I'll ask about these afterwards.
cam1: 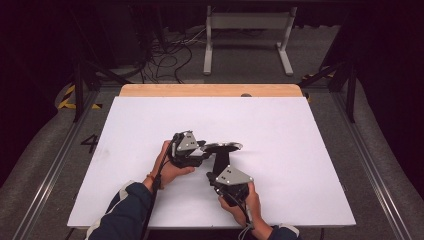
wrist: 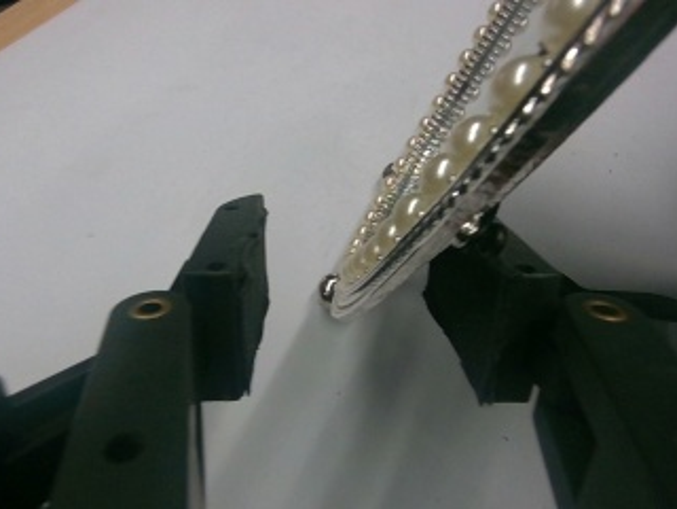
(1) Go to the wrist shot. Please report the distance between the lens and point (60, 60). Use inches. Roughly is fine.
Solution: 10
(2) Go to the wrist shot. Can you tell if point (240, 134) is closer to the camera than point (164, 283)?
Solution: no
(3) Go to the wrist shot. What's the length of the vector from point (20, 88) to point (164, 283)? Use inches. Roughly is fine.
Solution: 7
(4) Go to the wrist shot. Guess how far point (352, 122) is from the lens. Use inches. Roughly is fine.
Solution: 8
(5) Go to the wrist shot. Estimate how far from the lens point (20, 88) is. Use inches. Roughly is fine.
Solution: 10
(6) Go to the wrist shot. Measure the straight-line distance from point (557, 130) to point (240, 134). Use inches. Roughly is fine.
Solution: 7
